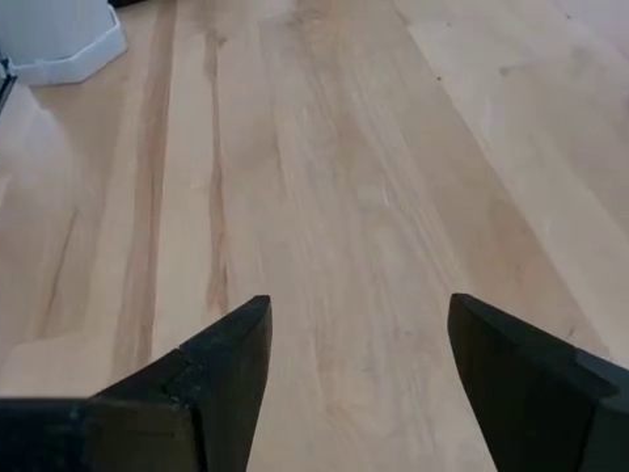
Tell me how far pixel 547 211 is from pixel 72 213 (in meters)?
0.33

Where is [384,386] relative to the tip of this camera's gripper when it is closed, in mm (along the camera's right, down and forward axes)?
(24, 55, 103)

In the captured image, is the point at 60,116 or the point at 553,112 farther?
the point at 60,116

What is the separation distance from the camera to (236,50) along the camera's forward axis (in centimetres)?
43.0

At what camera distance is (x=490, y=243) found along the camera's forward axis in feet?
0.82

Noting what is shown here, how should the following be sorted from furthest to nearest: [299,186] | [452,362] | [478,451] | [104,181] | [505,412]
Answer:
[104,181] > [299,186] > [452,362] > [478,451] > [505,412]

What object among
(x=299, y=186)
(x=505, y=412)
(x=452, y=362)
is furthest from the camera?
(x=299, y=186)

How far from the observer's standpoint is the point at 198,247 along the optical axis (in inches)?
11.22

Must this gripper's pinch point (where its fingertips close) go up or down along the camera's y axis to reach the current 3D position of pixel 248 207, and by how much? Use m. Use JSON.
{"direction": "up", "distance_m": 0.039}

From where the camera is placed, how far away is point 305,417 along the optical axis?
20.9cm

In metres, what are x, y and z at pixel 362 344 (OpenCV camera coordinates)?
(0.026, 0.058, 0.226)

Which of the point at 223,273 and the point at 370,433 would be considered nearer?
the point at 370,433

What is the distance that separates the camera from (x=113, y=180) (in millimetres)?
340

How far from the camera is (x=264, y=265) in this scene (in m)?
0.27

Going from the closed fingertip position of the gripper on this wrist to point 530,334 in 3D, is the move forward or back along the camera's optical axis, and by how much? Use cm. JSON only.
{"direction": "back", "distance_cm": 2.9}

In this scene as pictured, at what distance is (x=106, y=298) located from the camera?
0.893 feet

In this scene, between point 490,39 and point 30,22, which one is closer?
point 490,39

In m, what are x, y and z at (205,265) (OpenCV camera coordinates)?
(-0.070, 0.019, 0.274)

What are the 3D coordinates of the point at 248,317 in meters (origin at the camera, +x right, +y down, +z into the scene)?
(-0.014, 0.017, 0.089)

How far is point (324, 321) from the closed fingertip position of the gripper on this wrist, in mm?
132

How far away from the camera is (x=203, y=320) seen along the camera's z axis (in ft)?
0.82

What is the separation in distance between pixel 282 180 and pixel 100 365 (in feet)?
0.54

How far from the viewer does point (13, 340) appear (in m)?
0.26

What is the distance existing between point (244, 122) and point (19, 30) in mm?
247

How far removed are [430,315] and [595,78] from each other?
240 millimetres

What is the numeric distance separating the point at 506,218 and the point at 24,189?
0.37 meters

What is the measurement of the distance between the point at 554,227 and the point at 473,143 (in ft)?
0.28
